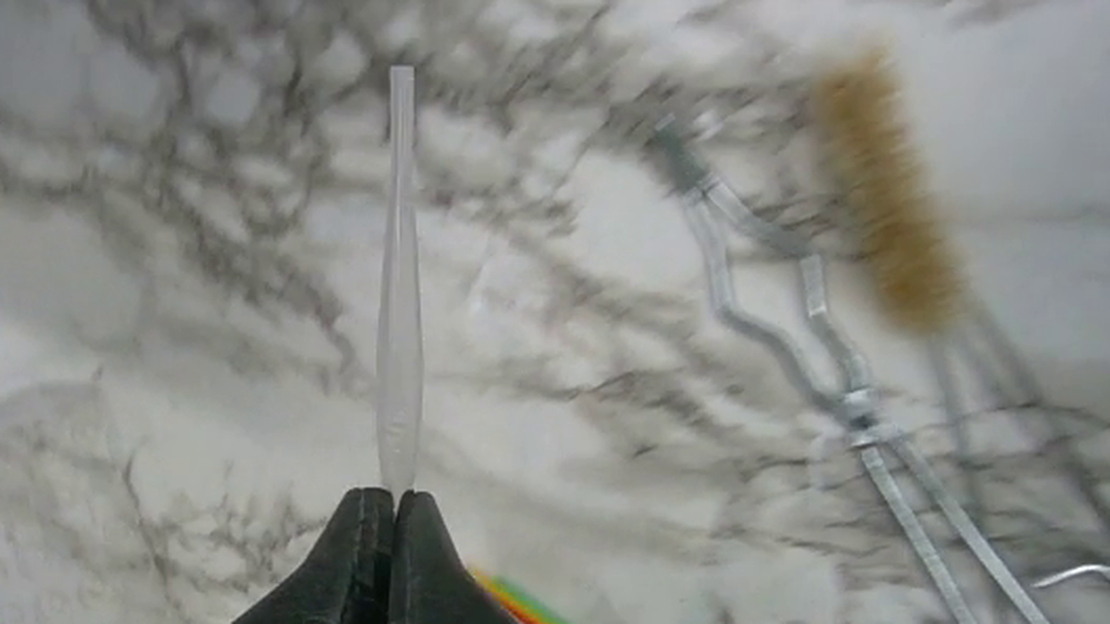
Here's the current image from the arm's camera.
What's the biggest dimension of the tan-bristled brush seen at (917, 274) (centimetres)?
~9.4 centimetres
